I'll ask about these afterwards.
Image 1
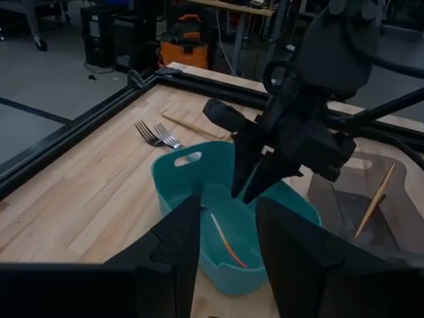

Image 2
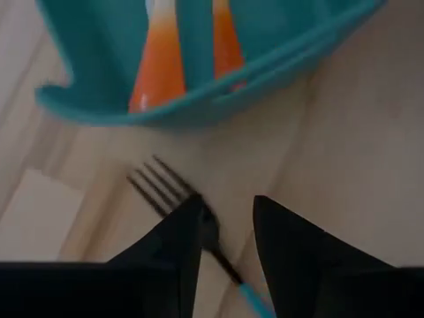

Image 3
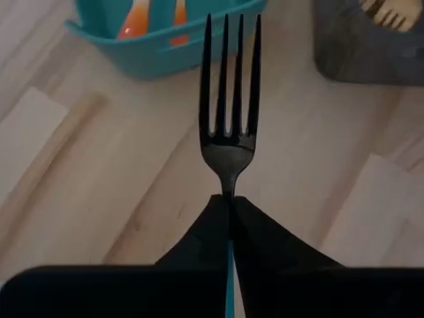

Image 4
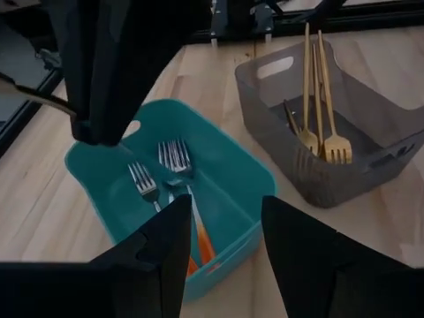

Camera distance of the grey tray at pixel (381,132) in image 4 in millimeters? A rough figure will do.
344 mm.
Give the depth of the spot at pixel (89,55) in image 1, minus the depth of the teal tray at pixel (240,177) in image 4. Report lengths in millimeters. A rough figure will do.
2723 mm.
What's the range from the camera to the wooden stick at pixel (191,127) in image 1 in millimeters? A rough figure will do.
619 mm.
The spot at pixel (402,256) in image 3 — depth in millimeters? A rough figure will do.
227 mm.
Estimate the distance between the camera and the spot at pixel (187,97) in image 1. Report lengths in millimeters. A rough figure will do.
736 mm.
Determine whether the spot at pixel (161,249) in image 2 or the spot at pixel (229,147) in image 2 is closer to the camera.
The spot at pixel (161,249) in image 2.
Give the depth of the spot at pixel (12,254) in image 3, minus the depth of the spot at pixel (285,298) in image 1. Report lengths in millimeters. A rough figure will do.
134 mm.
